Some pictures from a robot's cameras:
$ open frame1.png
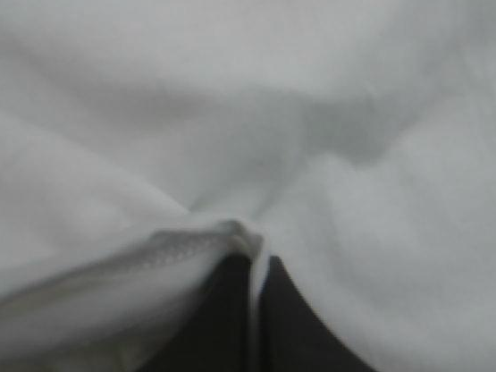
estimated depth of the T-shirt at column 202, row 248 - 11.7 cm
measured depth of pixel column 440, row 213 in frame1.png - 13.3 cm
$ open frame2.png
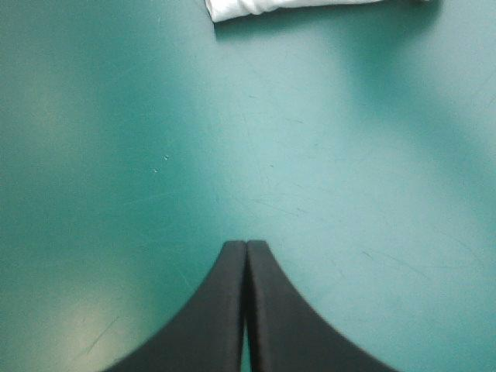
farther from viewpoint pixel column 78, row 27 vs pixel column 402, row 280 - pixel column 78, row 27
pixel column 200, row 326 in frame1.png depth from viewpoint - 8.2 cm
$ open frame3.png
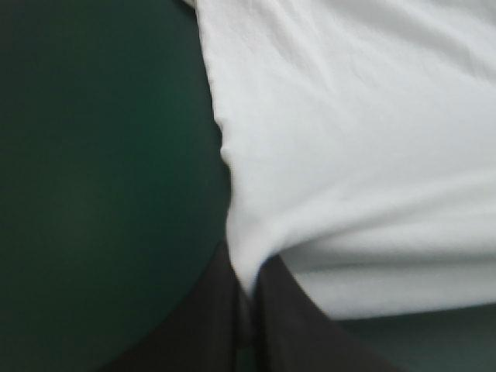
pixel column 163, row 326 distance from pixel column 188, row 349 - 1.0 cm
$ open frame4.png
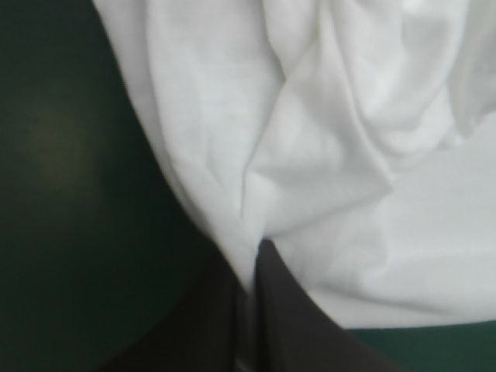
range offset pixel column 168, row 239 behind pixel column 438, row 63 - 3.0 cm
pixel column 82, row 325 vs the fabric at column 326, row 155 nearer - the fabric at column 326, row 155
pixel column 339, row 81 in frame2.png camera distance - 32.3 cm
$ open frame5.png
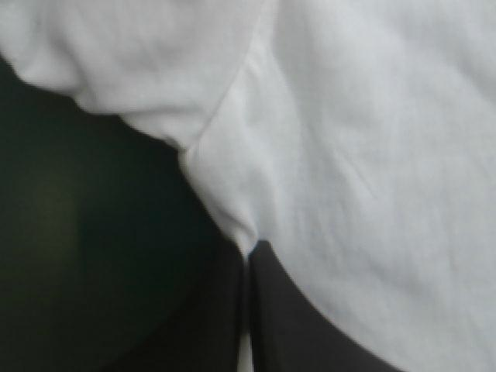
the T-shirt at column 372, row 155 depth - 11.7 cm
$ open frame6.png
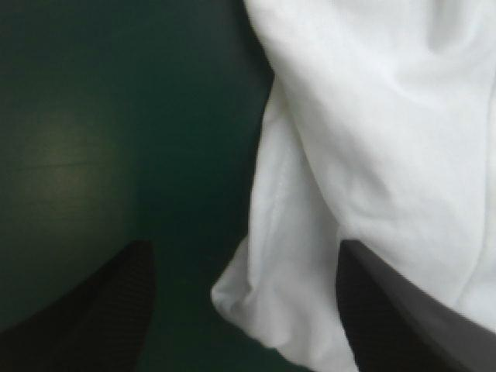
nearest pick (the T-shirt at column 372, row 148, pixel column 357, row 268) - pixel column 357, row 268
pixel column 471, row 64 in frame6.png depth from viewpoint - 13.5 cm
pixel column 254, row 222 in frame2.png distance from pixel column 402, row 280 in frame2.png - 11.8 cm
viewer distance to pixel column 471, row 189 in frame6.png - 13.9 cm
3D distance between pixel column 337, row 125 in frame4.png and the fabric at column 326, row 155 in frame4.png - 1.0 cm
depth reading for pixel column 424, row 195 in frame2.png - 30.0 cm
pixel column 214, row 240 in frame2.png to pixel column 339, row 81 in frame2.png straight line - 16.7 cm
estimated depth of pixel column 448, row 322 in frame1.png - 13.7 cm
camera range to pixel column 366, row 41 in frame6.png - 13.3 cm
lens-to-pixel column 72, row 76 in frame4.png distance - 11.9 cm
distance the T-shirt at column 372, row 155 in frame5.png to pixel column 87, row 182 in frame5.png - 8.7 cm
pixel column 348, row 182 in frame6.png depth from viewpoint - 13.2 cm
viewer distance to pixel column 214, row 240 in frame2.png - 30.2 cm
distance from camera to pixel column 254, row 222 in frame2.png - 30.3 cm
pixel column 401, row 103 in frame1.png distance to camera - 12.7 cm
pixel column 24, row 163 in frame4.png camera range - 12.9 cm
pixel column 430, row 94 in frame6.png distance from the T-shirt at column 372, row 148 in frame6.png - 3.2 cm
